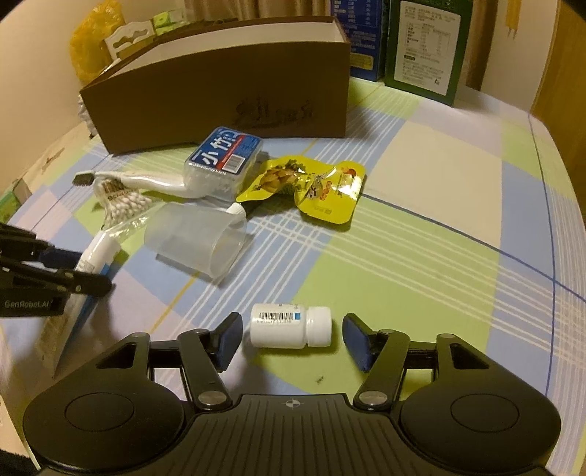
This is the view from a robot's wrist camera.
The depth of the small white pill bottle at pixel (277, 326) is 13.2 cm.
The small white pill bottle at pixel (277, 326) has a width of 2.3 cm.
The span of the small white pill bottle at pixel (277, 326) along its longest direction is 4.1 cm.
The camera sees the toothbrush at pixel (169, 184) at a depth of 23.5 cm.
